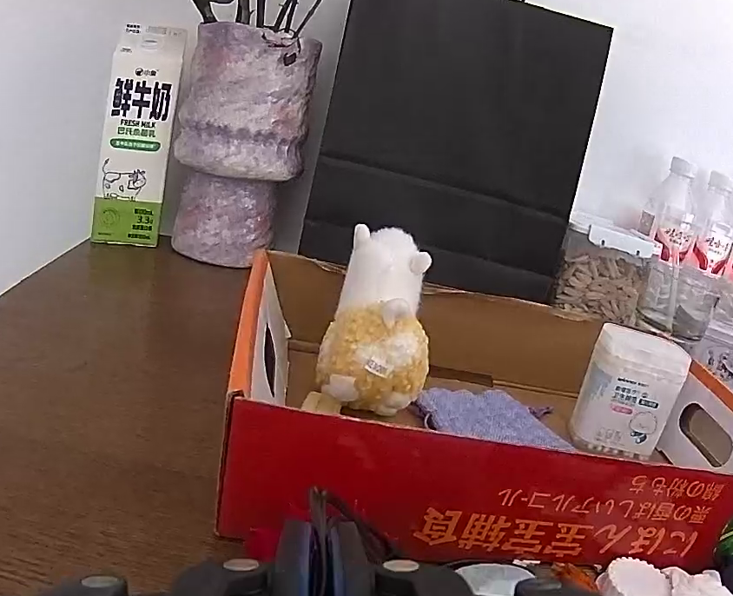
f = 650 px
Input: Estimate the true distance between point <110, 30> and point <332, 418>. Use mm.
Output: ~619 millimetres
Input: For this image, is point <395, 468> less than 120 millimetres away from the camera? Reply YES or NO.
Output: NO
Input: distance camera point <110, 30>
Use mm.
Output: ~663 millimetres
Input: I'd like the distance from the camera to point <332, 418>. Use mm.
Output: ~242 millimetres
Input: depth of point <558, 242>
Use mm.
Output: ~625 millimetres
